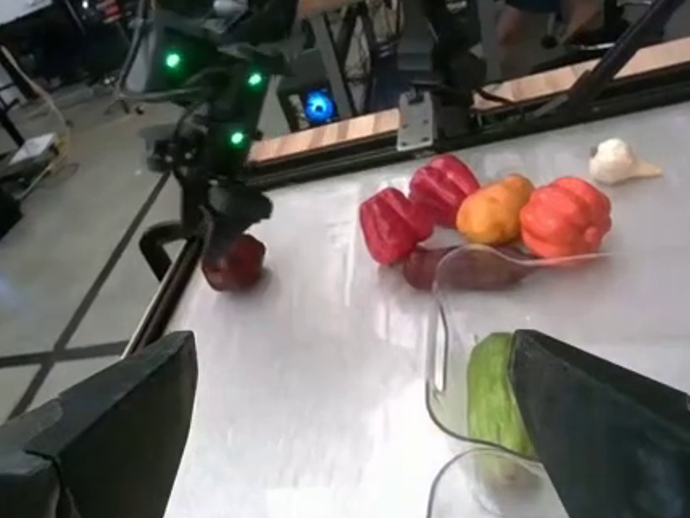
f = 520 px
Measured from the camera, the spot at column 660, row 112 is 667 millimeters away.
From where the picture was taken, the spot at column 121, row 292 is about 2175 millimeters away.
The segment joining the spot at column 81, row 92 and the spot at column 145, row 271 has a length of 3049 millimeters.
The estimated depth of the spot at column 145, row 271 from the camera is 2246 millimeters.
The z-distance from the camera to the spot at column 168, row 42 is 424 millimeters.
Of the spot at column 150, row 73 and the spot at column 81, row 92, the more distant from the viewpoint is the spot at column 81, row 92.
The vector from the spot at column 168, row 42 to the spot at column 629, row 517 has a length of 451 millimeters.
